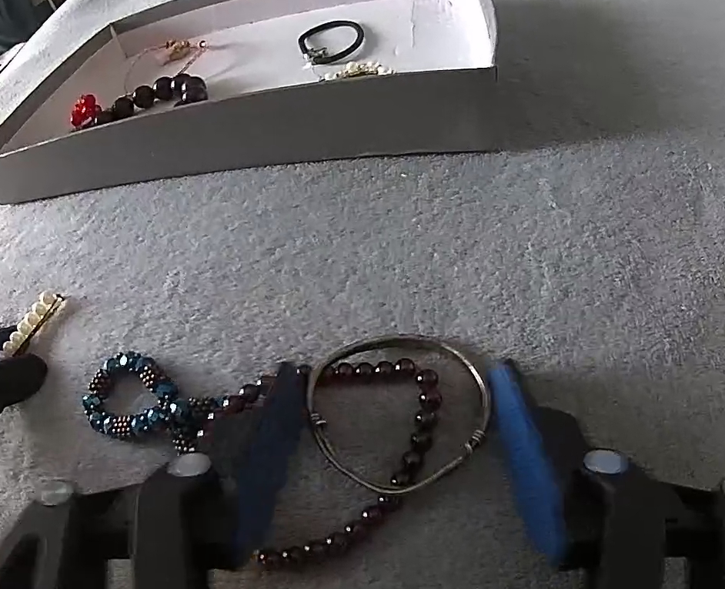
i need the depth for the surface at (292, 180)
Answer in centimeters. ~18.3 cm
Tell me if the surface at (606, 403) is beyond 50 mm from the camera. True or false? true
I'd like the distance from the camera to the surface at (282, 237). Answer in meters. ~0.165 m
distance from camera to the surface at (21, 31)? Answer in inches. ~54.6 in
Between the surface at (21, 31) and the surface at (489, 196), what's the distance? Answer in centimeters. ~220.9 cm
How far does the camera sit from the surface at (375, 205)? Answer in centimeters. ~16.7 cm
